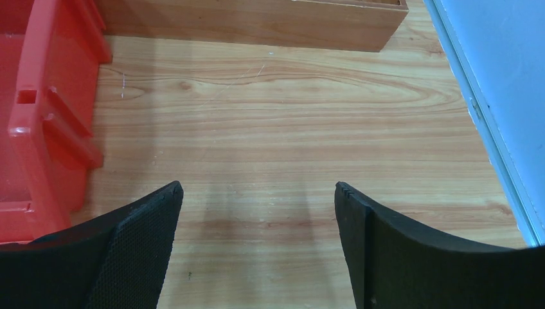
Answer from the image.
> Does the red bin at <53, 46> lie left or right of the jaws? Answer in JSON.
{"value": "left"}
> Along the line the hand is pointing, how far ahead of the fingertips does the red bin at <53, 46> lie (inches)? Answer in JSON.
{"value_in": 2}
